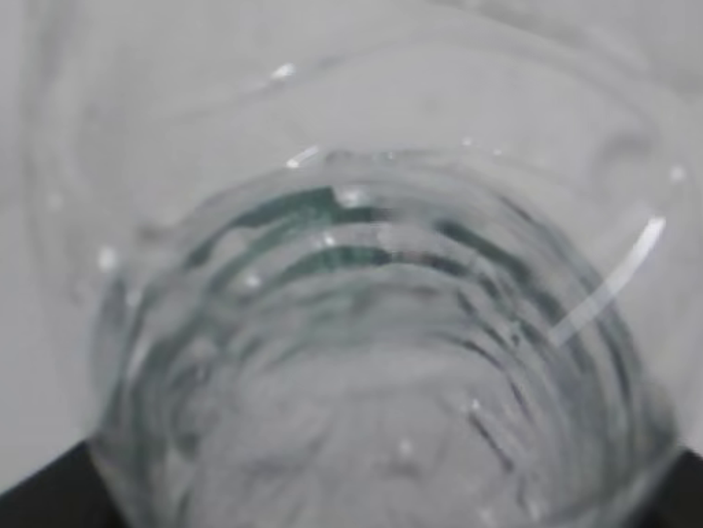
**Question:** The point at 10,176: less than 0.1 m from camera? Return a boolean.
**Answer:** false

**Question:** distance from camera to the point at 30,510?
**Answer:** 0.072 m, roughly.

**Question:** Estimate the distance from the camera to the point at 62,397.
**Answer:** About 0.229 m from the camera.

